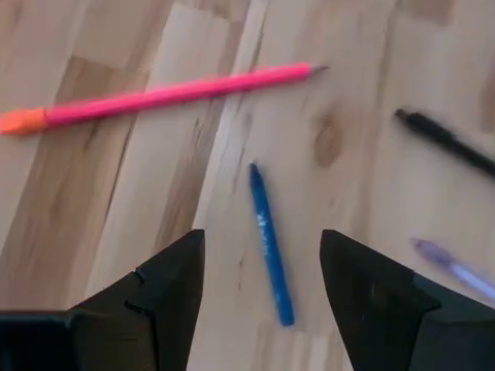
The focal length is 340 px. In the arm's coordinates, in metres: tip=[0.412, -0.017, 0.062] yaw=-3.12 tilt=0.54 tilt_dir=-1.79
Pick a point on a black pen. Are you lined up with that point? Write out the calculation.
Black pen: at (484, 168)
Going straight down, the gripper lands at: (238, 246)
Offset right in the image ≈ 0.156 m
Offset up in the image ≈ 0.048 m
Image right, in the arm's axes = (cos(yaw), sin(yaw)) = (cos(-3.12), sin(-3.12)) = (-1.000, -0.022)
Image up, in the arm's axes = (-sin(yaw), cos(yaw)) = (0.022, -1.000)
Move = offset right × image right + offset up × image up = 0.156 × (-1.000, -0.022) + 0.048 × (0.022, -1.000) = (-0.155, -0.051) m
Target = tip + move = (0.412, -0.017) + (-0.155, -0.051) = (0.257, -0.068) m
Length of the move = √((-0.155)² + (-0.051)²) = 0.163 m
Lined up (within 0.02 m)? 0.163 ≥ 0.02, so no
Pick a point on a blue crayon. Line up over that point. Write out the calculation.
Blue crayon: at (271, 244)
Going straight down, the gripper lands at: (238, 246)
Offset right in the image ≈ 0.017 m
Offset up in the image ≈ 0.001 m
Image right, in the arm's axes = (cos(yaw), sin(yaw)) = (cos(-3.12), sin(-3.12)) = (-1.000, -0.022)
Image up, in the arm's axes = (-sin(yaw), cos(yaw)) = (0.022, -1.000)
Move = offset right × image right + offset up × image up = 0.017 × (-1.000, -0.022) + 0.001 × (0.022, -1.000) = (-0.017, -0.001) m
Target = tip + move = (0.412, -0.017) + (-0.017, -0.001) = (0.395, -0.018) m
Length of the move = √((-0.017)² + (-0.001)²) = 0.017 m
Lined up before moving (within 0.02 m)? 0.017 < 0.02, so yes
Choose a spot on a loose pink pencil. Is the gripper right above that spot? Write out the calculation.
Loose pink pencil: at (154, 98)
Going straight down, the gripper lands at: (238, 246)
Offset right in the image ≈ -0.047 m
Offset up in the image ≈ 0.079 m
Image right, in the arm's axes = (cos(yaw), sin(yaw)) = (cos(-3.12), sin(-3.12)) = (-1.000, -0.022)
Image up, in the arm's axes = (-sin(yaw), cos(yaw)) = (0.022, -1.000)
Move = offset right × image right + offset up × image up = -0.047 × (-1.000, -0.022) + 0.079 × (0.022, -1.000) = (0.049, -0.078) m
Target = tip + move = (0.412, -0.017) + (0.049, -0.078) = (0.461, -0.095) m
Length of the move = √(0.049² + (-0.078)²) = 0.092 m
Lined up (within 0.02 m)? 0.092 ≥ 0.02, so no
